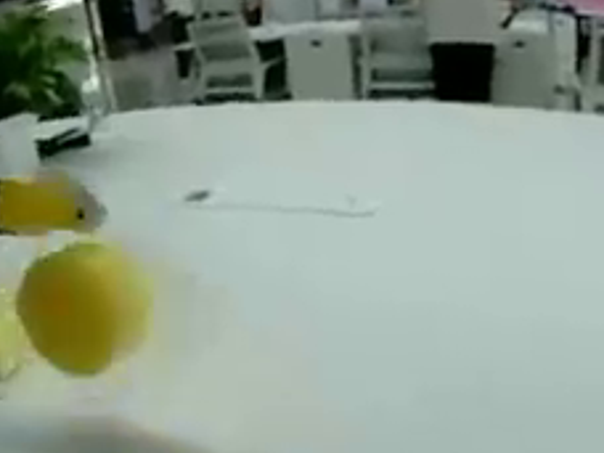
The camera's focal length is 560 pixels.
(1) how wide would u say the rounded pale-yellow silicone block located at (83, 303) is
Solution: 74 mm
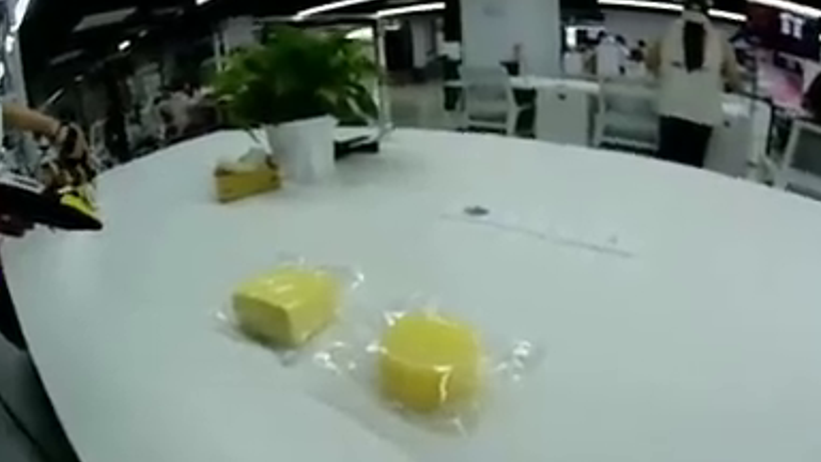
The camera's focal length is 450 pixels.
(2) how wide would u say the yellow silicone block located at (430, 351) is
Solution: 73 mm
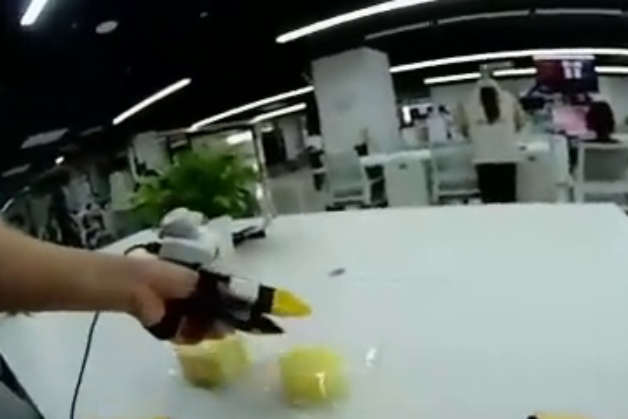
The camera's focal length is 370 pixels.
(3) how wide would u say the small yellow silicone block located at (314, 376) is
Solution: 70 mm
